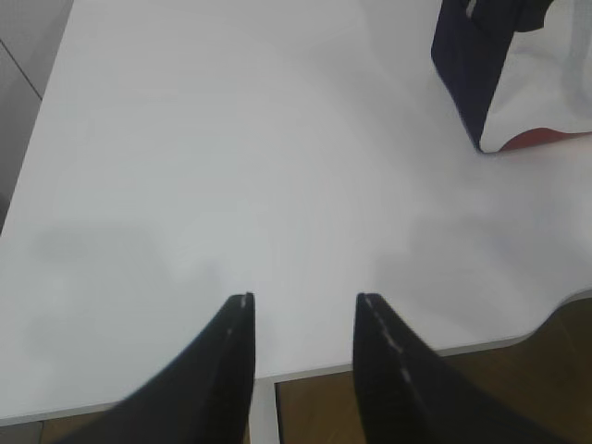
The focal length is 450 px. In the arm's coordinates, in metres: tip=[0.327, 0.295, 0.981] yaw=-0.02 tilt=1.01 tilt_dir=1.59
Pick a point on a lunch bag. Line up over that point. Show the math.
Lunch bag: at (509, 75)
Going straight down, the gripper lands: below the picture
Offset right in the picture ≈ 0.145 m
Offset up in the picture ≈ 0.241 m
Picture right, in the arm's axes = (cos(yaw), sin(yaw)) = (cos(-0.02), sin(-0.02)) = (1.000, -0.020)
Picture up, in the arm's axes = (-sin(yaw), cos(yaw)) = (0.020, 1.000)
Move = offset right * picture right + offset up * picture up = 0.145 * (1.000, -0.020) + 0.241 * (0.020, 1.000) = (0.150, 0.238) m
New position = tip + move = (0.327, 0.295) + (0.150, 0.238) = (0.477, 0.533) m
Length of the move = sqrt(0.150^2 + 0.238^2) = 0.281 m
Lined up to begin with (within 0.02 m)? 0.281 >= 0.02, so no
